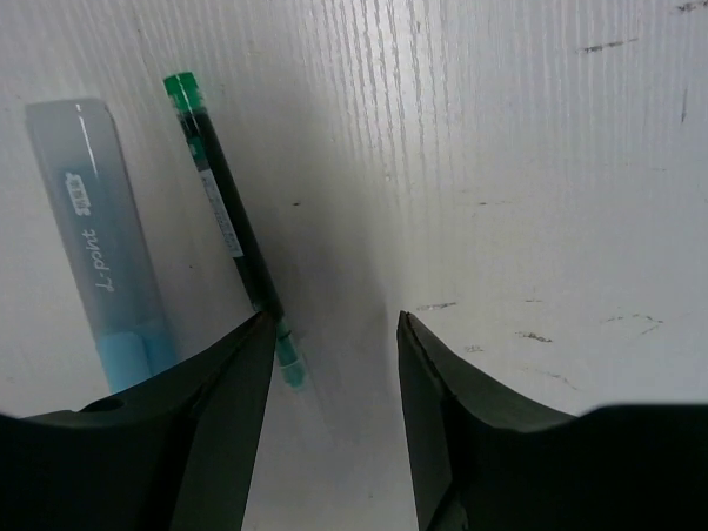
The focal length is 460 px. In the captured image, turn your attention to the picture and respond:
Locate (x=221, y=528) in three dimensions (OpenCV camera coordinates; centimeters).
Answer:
(-2.7, 5.4, 9.3)

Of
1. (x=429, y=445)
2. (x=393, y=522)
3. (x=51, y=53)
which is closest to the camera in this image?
(x=429, y=445)

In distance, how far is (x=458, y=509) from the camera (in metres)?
0.07

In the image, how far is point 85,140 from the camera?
5.53 inches

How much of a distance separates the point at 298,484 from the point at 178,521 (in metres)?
0.14

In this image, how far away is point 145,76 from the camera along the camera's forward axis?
143 mm

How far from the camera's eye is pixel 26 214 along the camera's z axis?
153 mm

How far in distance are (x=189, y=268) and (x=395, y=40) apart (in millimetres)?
103

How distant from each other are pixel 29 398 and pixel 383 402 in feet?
0.45

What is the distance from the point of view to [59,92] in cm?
14.2

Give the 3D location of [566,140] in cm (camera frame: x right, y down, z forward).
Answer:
(7.4, -4.4, 16.1)

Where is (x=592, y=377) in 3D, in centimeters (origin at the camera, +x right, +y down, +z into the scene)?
(10.1, 4.8, 19.4)

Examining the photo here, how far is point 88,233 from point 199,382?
0.280ft

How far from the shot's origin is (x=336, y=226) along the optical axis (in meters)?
0.16

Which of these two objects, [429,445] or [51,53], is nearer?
[429,445]

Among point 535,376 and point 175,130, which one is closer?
point 175,130

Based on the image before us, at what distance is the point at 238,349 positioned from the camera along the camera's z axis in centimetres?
10.8

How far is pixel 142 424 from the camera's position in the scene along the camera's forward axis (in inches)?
2.36

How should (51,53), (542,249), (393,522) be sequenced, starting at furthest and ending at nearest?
(393,522) > (542,249) > (51,53)

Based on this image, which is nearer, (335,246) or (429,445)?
(429,445)

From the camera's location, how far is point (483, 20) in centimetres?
14.6

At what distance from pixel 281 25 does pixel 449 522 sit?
0.14 meters

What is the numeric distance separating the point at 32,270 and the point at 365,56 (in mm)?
135
